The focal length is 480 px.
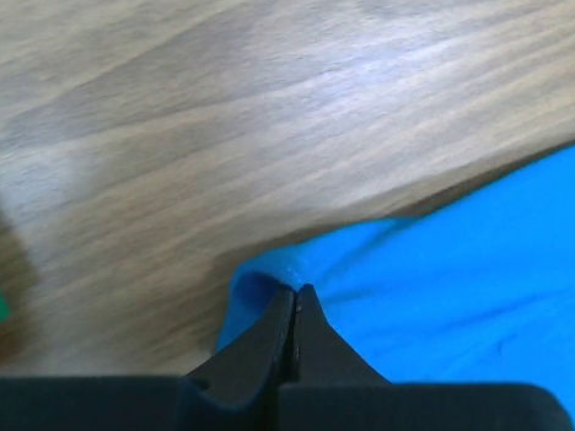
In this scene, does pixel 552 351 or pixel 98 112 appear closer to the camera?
pixel 98 112

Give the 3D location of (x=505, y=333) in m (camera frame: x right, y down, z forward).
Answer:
(0.092, 0.050, 0.194)

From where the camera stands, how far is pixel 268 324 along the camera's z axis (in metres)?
0.108

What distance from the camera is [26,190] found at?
14.2 centimetres

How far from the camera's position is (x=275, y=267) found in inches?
6.35

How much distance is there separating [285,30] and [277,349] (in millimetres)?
108

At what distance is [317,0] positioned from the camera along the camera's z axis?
160mm

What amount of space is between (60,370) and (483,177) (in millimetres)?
168

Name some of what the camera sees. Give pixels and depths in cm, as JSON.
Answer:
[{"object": "blue cloth", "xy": [510, 278], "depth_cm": 18.9}]

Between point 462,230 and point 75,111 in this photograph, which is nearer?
point 75,111

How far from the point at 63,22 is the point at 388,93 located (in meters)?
0.105

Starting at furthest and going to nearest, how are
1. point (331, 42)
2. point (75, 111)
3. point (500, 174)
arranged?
1. point (500, 174)
2. point (331, 42)
3. point (75, 111)

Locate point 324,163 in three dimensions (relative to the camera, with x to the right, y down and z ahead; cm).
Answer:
(1.3, -1.8, 16.9)

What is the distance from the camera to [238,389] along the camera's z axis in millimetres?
72

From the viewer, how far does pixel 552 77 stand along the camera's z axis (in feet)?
0.636

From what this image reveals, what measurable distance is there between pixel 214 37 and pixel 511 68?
11.7 centimetres

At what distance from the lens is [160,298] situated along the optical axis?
158 mm

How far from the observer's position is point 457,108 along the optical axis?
0.182 m
